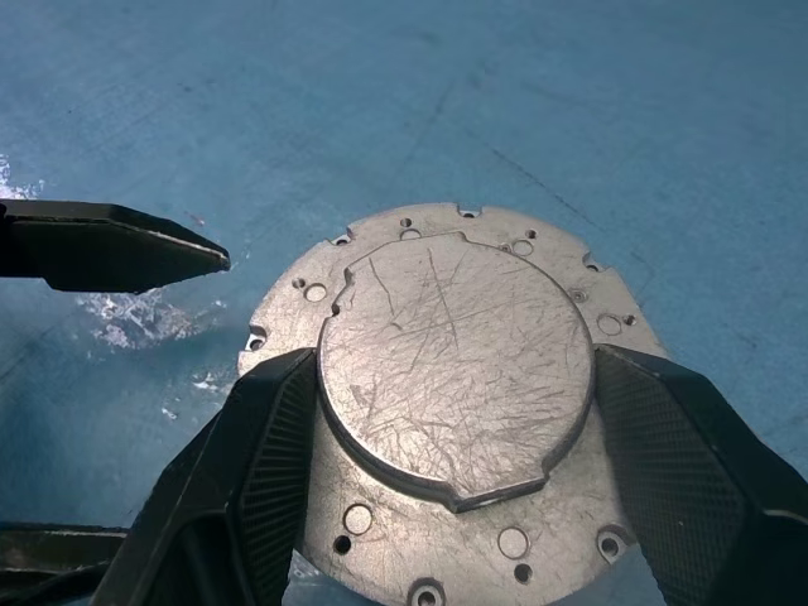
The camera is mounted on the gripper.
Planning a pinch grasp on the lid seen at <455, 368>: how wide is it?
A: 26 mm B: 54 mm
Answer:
B
